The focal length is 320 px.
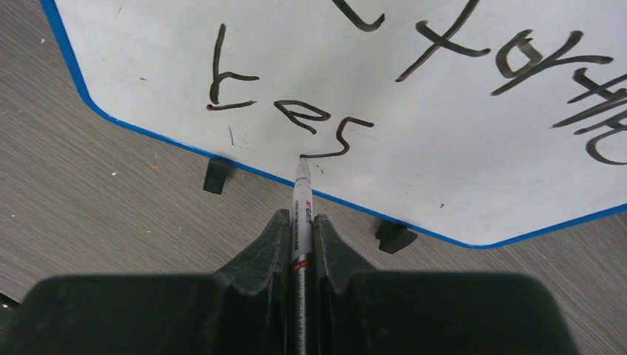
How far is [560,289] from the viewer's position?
0.30 m

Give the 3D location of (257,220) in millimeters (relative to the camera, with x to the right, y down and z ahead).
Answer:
(-41, 31, 253)

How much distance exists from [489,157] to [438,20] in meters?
0.08

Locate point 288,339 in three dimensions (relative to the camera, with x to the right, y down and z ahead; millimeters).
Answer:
(-6, 46, 92)

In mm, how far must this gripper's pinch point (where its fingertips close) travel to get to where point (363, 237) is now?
130

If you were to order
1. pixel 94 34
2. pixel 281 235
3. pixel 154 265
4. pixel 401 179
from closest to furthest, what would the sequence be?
pixel 281 235 < pixel 94 34 < pixel 401 179 < pixel 154 265

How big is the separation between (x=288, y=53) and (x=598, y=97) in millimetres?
118

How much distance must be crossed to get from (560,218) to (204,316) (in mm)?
224

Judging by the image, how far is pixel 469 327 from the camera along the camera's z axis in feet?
0.10

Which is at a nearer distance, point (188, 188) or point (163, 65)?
point (163, 65)

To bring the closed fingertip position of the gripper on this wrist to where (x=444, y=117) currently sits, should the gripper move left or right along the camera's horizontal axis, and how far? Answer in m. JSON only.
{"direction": "right", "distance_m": 0.063}

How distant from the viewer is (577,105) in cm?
12.1

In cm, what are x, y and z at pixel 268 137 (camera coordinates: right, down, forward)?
(-2.4, -2.5, 18.6)

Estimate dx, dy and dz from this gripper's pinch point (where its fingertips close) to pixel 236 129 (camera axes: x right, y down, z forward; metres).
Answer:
(-0.040, -0.048, 0.037)

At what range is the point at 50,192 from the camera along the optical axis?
229 mm

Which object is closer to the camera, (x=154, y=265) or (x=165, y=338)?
(x=165, y=338)

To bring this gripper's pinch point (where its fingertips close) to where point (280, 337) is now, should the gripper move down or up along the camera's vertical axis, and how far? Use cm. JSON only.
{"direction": "down", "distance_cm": 2.5}

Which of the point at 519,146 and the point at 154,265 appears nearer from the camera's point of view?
the point at 519,146

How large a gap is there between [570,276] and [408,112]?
285mm

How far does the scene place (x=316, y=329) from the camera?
0.296 ft

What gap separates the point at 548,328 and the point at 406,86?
116 millimetres

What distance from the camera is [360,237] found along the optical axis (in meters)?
0.27

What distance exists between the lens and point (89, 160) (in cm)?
22.7

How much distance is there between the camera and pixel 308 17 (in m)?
0.12

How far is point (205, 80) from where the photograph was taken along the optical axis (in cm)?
15.6

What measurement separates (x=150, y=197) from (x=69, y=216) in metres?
0.06

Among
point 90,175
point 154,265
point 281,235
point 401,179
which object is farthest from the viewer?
point 154,265
